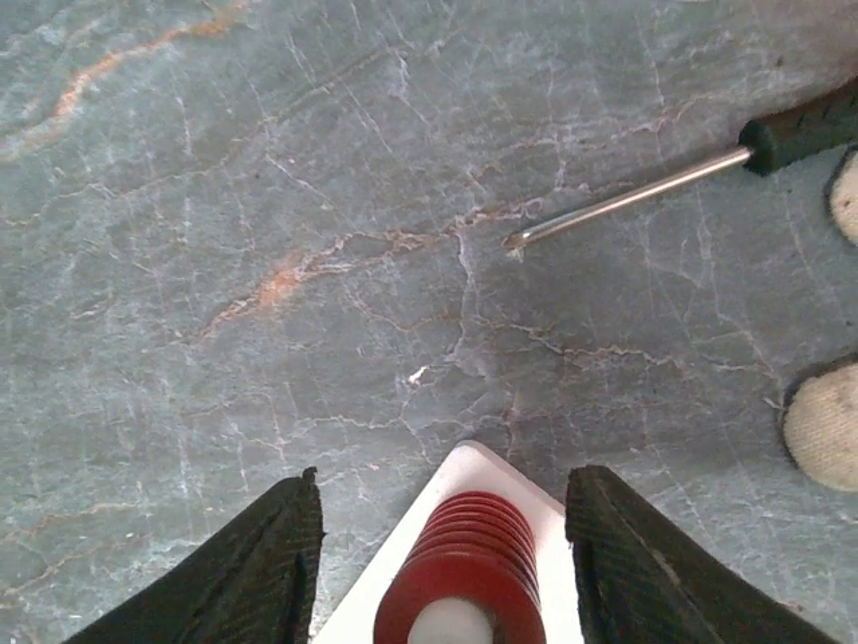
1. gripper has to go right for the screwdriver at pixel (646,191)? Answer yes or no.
Yes
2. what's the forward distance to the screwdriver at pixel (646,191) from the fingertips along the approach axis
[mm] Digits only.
81
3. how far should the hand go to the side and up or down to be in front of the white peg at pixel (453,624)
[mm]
4 to the right and 9 down
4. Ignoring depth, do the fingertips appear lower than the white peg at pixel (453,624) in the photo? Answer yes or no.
No
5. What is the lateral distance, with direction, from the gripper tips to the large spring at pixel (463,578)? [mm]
6 to the right
